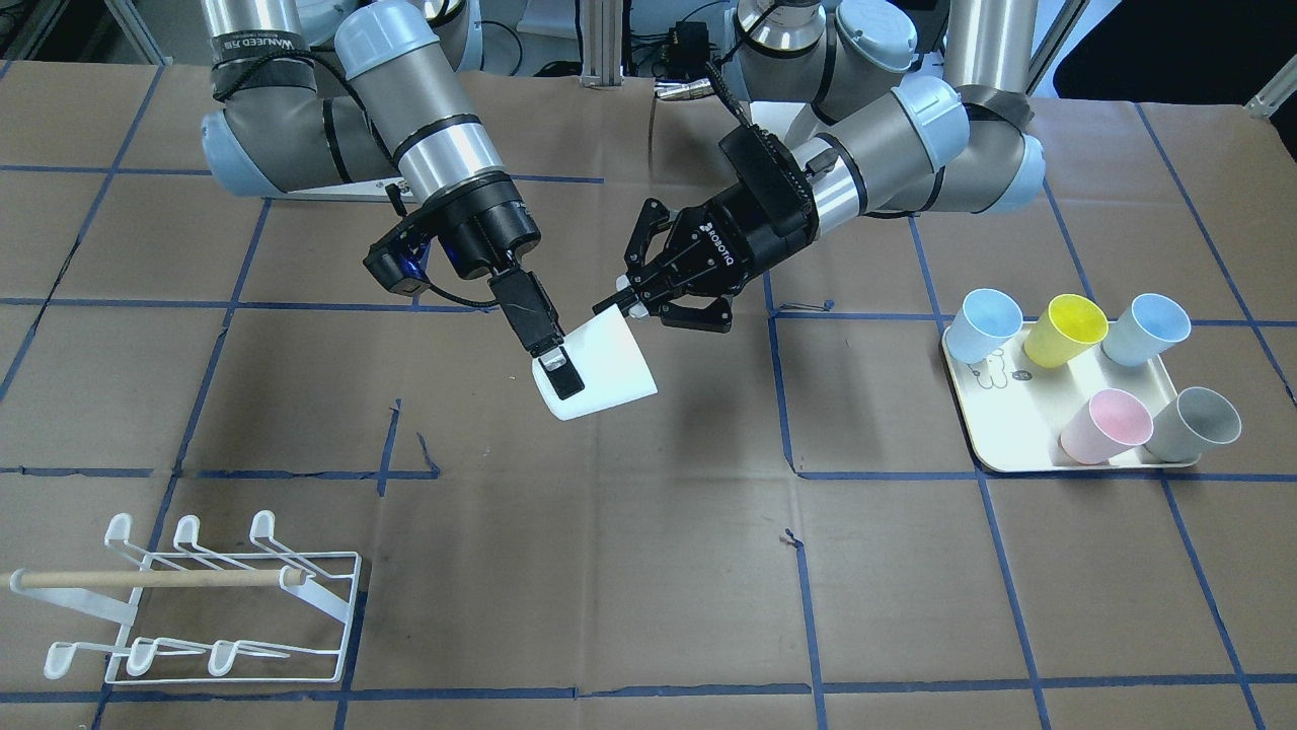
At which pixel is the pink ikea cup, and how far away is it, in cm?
(1113, 422), 87.7 cm
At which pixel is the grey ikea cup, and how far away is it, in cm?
(1198, 420), 88.0 cm
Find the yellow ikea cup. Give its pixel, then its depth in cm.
(1069, 324), 94.4 cm
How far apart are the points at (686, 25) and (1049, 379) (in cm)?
181.6
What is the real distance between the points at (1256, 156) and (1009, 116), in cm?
89.0
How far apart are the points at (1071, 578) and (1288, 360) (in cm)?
50.6
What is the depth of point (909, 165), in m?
0.560
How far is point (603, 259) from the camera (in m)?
1.018
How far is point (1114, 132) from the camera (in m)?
1.206
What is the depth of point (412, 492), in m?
0.833
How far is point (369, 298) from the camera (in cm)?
95.8
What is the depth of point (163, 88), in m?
1.145
